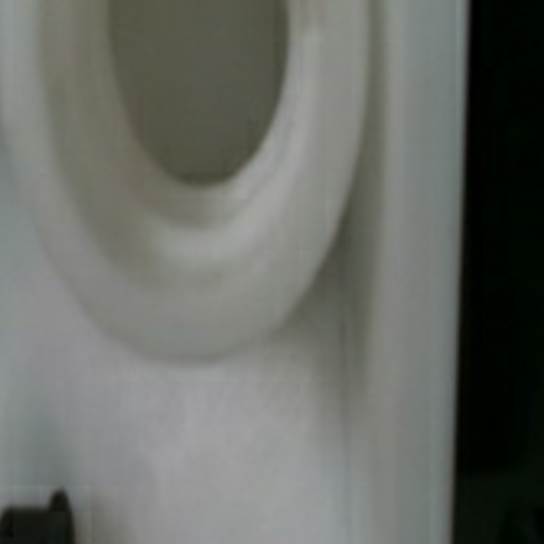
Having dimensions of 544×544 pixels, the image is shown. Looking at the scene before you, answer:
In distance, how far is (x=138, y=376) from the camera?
0.289 ft

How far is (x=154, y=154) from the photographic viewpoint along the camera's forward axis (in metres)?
0.081

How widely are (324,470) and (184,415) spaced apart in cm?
2.6

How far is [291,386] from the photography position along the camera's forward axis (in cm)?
9.1

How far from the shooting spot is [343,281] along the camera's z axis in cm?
8.3

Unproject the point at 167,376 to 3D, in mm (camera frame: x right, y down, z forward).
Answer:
(-18, 10, 89)

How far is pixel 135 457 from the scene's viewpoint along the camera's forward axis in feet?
0.299

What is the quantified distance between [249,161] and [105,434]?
3.7cm

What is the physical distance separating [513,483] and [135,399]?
2.82 inches

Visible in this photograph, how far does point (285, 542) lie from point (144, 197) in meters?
0.046

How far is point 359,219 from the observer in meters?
0.078

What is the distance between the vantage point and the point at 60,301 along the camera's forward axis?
0.085 meters

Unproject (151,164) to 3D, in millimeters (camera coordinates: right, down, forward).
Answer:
(-19, -10, 80)

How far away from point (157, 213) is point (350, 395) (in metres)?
0.036

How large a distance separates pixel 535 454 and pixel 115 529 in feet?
0.260

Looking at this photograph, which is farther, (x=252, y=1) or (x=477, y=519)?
(x=477, y=519)

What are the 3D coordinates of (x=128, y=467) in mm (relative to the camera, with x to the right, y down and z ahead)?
(-26, 20, 91)

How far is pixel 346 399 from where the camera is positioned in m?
0.087

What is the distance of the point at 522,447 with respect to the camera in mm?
99
